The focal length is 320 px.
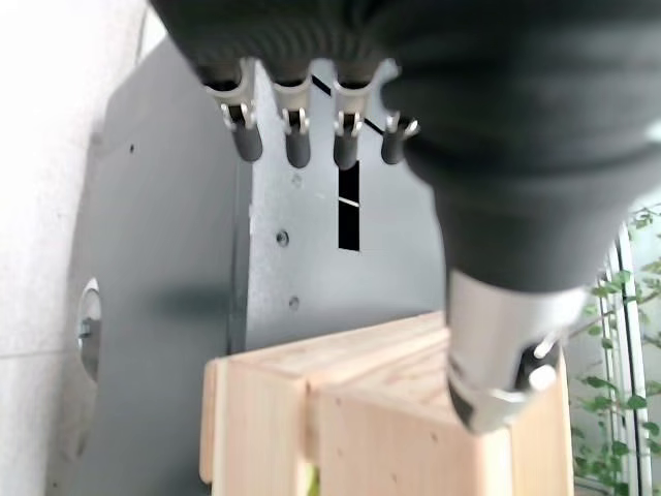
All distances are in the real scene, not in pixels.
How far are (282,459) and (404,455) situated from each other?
2.28 inches

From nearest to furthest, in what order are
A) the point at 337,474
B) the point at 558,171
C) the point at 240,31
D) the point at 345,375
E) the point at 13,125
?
the point at 558,171
the point at 240,31
the point at 337,474
the point at 345,375
the point at 13,125

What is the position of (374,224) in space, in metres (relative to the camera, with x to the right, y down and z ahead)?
(0.040, -0.044, 0.346)

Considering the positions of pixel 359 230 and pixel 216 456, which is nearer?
pixel 216 456

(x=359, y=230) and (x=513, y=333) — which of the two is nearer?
(x=513, y=333)

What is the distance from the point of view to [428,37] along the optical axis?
4.8cm

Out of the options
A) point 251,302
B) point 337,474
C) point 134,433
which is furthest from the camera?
point 134,433

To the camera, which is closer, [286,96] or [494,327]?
[494,327]

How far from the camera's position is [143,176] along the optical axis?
0.34 metres

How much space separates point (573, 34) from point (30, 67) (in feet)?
2.28

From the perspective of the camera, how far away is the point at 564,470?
34.1 cm

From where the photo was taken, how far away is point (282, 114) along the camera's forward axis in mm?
139

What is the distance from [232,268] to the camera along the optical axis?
0.21 m

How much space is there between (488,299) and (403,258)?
336 mm

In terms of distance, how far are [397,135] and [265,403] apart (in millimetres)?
136

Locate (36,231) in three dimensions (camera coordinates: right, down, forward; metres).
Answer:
(-0.425, -0.048, 0.455)

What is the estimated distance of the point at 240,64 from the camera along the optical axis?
9.5 centimetres

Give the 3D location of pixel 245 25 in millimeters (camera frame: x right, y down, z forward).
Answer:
(-19, -49, 66)

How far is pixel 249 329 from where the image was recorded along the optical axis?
0.21m

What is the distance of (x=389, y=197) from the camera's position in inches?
14.98

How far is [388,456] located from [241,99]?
0.434 feet

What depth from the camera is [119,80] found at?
0.57m

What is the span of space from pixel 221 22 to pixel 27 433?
596 millimetres
